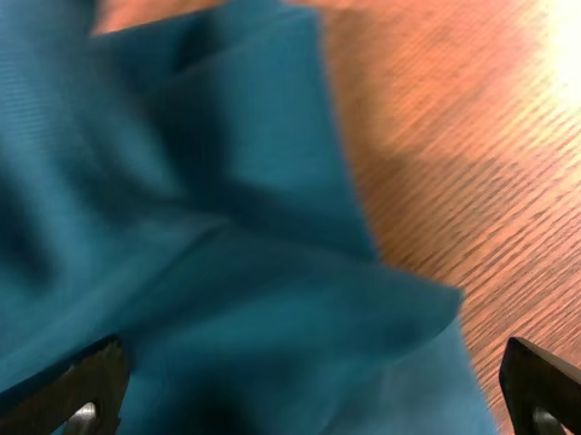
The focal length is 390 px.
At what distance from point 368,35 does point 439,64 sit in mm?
28

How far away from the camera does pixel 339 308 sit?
13.0 cm

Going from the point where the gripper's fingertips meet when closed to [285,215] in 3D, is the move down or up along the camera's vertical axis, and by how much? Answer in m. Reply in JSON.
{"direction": "up", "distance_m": 0.035}

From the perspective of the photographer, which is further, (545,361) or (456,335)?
(456,335)

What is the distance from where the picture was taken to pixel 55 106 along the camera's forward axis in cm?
13.4

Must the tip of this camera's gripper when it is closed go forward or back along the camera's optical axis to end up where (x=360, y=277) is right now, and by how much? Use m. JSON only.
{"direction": "forward", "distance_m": 0.037}

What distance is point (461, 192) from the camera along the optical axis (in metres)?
0.136

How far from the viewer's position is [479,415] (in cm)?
13.5

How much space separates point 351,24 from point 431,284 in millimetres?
98

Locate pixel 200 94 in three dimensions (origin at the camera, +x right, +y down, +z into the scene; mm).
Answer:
(-31, -43, 139)

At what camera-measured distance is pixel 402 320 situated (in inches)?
5.18

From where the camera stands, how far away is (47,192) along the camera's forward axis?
0.434ft

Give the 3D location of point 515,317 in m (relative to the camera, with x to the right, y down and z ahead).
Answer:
(0.080, 0.036, 0.134)

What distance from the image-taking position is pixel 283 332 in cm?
12.9

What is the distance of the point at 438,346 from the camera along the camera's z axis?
0.445 feet

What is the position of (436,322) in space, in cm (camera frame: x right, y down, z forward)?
(5.1, 3.7, 13.4)

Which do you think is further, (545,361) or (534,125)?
(534,125)

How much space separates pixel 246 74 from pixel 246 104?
0.011m

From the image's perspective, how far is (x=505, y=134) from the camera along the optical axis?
0.439 ft

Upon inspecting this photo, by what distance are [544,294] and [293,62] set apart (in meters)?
0.121

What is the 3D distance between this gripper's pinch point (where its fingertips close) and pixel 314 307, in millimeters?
35

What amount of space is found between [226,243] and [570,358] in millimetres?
127

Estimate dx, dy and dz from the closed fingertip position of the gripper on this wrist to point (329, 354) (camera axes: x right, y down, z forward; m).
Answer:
(0.008, 0.012, 0.036)

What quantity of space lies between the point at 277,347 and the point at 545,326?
95 mm
